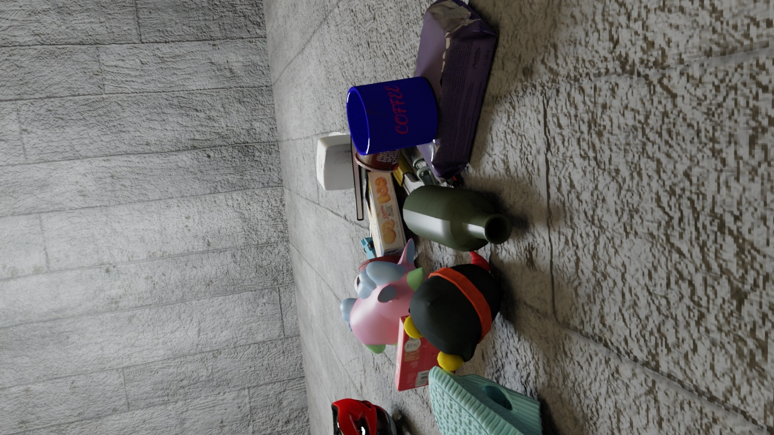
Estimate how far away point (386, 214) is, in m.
0.960
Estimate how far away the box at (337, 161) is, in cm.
119.4
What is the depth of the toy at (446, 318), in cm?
64.6
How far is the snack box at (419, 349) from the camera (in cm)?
79.1
